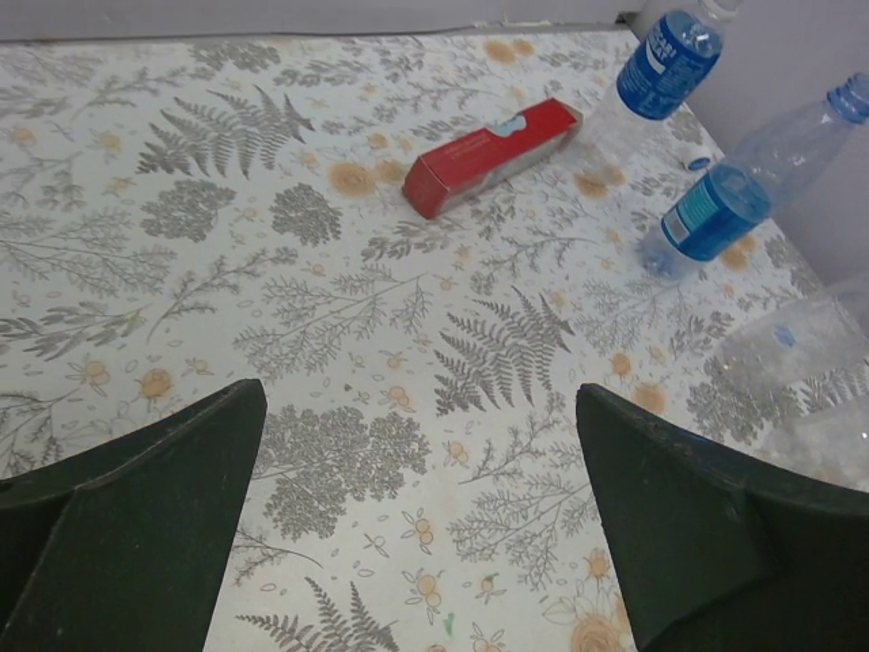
| L/R of the blue-labelled bottle at [785, 155] w.r.t. gripper | Right. |
| forward gap from the jaw tips along the gripper's pointing direction to the blue-labelled bottle at [785, 155] | 0.28 metres. |
